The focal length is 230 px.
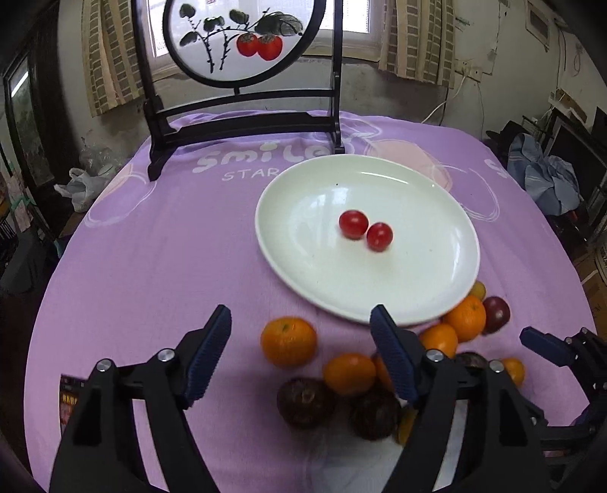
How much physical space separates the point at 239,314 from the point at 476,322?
219mm

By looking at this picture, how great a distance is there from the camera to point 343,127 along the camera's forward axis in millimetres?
451

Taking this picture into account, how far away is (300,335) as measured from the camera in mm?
164

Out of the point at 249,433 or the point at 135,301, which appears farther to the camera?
the point at 135,301

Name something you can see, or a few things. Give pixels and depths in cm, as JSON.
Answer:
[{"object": "plate", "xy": [296, 266], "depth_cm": 22.5}, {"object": "purple cloth", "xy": [152, 266], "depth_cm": 23.3}, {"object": "dark screen", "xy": [243, 125], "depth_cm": 37.9}]

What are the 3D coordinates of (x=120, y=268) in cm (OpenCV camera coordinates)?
(-22.4, 2.4, 22.8)

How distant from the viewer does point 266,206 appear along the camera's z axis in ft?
0.834

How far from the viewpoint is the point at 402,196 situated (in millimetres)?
297

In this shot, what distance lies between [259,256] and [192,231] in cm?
9.7

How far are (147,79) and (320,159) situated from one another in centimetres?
36.0

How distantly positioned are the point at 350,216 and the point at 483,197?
0.275m

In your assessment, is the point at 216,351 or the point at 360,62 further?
the point at 360,62

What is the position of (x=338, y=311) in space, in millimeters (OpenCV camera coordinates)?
(29, 46, 167)

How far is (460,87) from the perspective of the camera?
2.341 feet

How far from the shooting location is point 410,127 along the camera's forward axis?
1.456ft

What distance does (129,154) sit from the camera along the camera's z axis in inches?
36.63

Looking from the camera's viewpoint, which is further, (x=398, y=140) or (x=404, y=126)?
(x=404, y=126)

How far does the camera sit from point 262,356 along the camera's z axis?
0.586 ft
